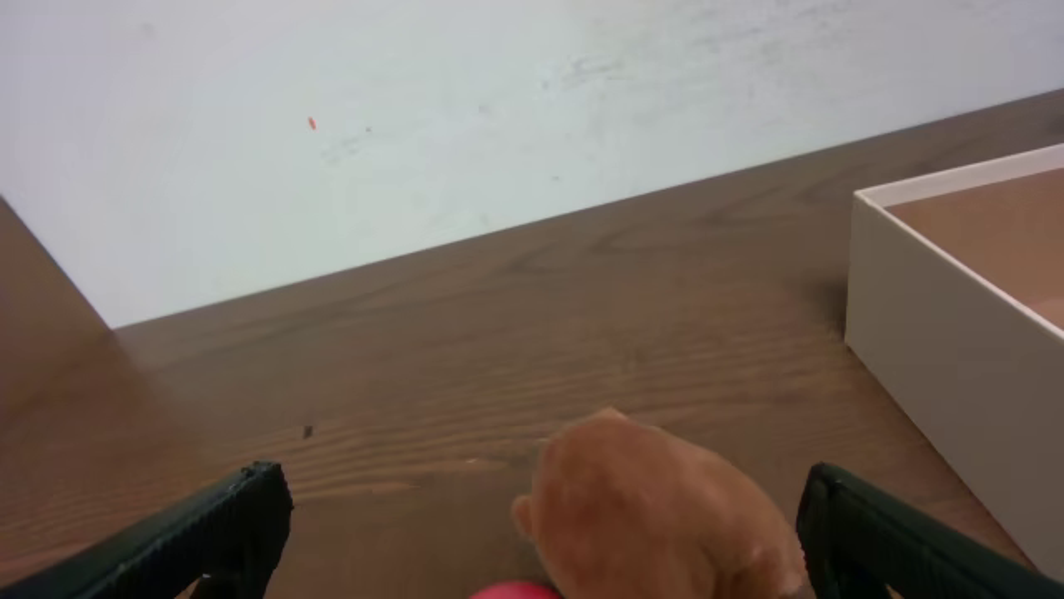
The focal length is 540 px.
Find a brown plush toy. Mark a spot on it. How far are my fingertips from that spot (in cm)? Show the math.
Where the fingertips would meet: at (530, 491), depth ≈ 9.5 cm
Brown plush toy: at (652, 524), depth ≈ 18.0 cm
Ahead = object depth − fingertip depth = 18.0 − 9.5 = 8.5 cm
Right of the fingertips ≈ 4.0 cm
Down from the fingertips ≈ 4.1 cm
Straight-line distance = √(ahead² + right² + down²) = √(8.5² + 4.0² + 4.1²) = 10.2 cm
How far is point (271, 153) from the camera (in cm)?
55.8
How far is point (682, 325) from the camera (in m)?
0.396
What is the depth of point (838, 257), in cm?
41.9
